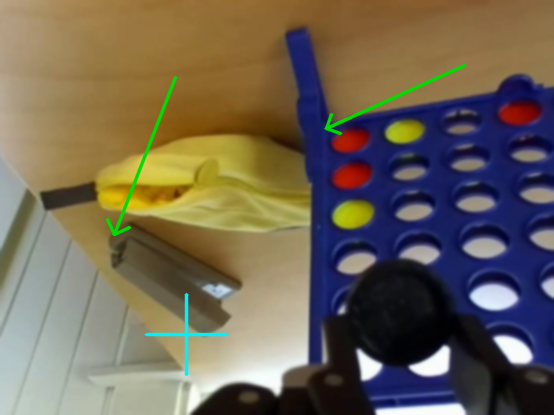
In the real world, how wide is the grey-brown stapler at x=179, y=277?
56 millimetres
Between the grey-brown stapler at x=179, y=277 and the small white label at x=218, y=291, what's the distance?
52 millimetres
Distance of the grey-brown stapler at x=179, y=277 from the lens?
574 millimetres
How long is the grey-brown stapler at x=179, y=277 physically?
134 millimetres
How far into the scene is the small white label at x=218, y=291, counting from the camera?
611 millimetres
